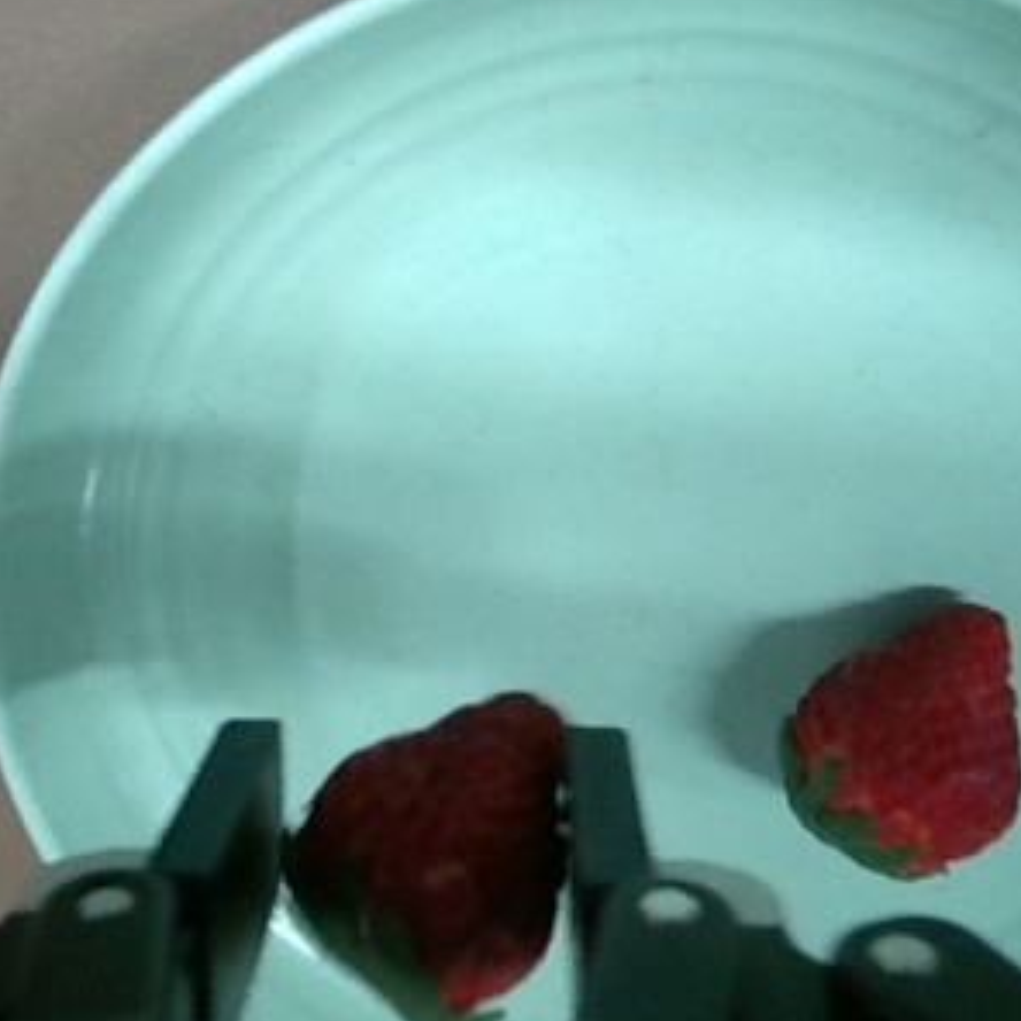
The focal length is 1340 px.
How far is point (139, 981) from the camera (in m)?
0.10
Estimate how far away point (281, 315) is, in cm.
19.0
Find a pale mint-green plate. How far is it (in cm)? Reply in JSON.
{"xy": [626, 298], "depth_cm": 18.6}
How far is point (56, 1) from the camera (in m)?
0.18
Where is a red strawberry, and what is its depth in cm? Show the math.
Position in the image: (901, 746)
Endpoints: (801, 813), (1012, 703)
Apparent size = sqrt((1012 - 801)**2 + (813 - 703)**2) = 238 px
Real size ~ 3.2 cm
Depth = focal length * real size / apparent size = 1340 * 3.2 / 238 = 18.0 cm
